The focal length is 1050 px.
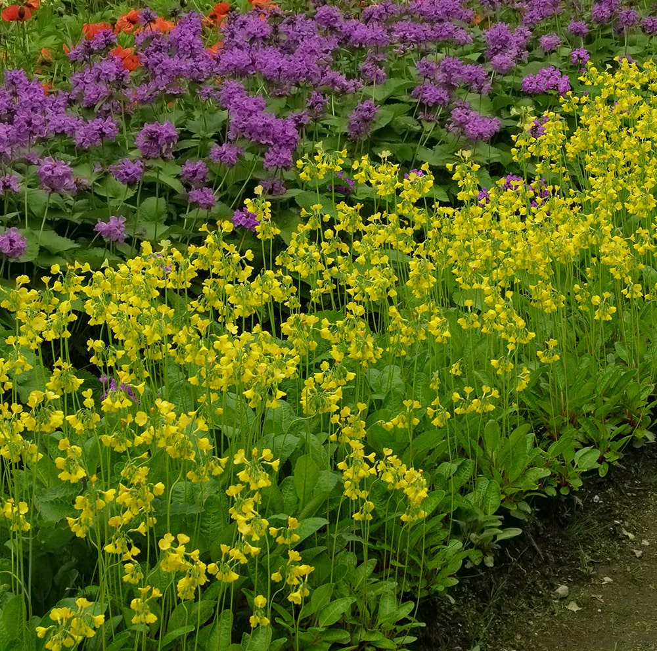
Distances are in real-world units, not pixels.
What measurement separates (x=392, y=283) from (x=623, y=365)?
48.3 inches

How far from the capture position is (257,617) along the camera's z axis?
7.14 ft

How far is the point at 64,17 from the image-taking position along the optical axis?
742cm

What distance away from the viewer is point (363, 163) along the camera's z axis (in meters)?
3.77

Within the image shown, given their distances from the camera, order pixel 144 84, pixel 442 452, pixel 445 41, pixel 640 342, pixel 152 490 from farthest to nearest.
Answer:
pixel 445 41
pixel 144 84
pixel 640 342
pixel 442 452
pixel 152 490

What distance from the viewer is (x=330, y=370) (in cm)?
262

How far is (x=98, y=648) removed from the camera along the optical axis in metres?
2.44

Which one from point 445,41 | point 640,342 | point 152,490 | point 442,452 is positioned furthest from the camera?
point 445,41

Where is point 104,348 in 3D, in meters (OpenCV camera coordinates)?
(-0.57, 0.06, 2.65)

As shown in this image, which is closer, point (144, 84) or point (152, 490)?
point (152, 490)

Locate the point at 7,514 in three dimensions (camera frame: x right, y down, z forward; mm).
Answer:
(-697, 411, 2277)

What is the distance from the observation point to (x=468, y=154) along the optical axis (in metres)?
4.69

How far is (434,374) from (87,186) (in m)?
2.18

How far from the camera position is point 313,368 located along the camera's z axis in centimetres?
362

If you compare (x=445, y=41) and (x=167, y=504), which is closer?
(x=167, y=504)

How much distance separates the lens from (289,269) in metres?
3.32

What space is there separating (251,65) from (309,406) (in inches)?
113

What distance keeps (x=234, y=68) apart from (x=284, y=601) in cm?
298

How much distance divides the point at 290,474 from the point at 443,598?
0.58 metres

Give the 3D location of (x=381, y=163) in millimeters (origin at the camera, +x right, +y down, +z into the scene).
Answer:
(272, -834, 5387)

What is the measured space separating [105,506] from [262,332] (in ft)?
2.10

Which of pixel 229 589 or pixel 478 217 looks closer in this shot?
pixel 229 589

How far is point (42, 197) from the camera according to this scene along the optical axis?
4.51 meters
